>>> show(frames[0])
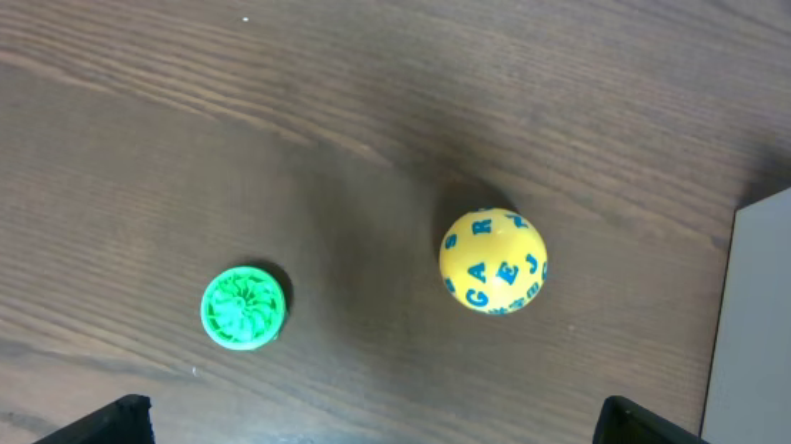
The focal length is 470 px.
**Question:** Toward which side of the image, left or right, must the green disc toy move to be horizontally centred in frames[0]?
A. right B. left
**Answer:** A

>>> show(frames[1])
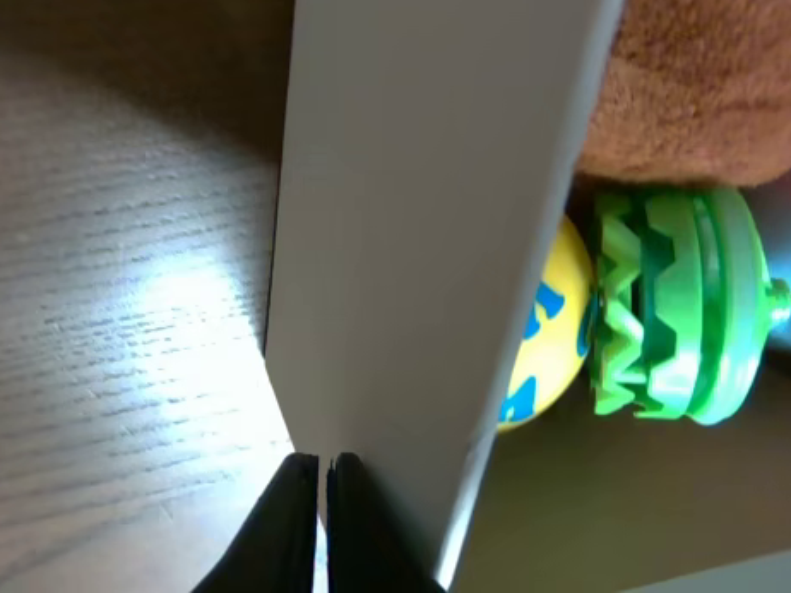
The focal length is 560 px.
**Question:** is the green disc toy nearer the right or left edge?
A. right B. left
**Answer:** A

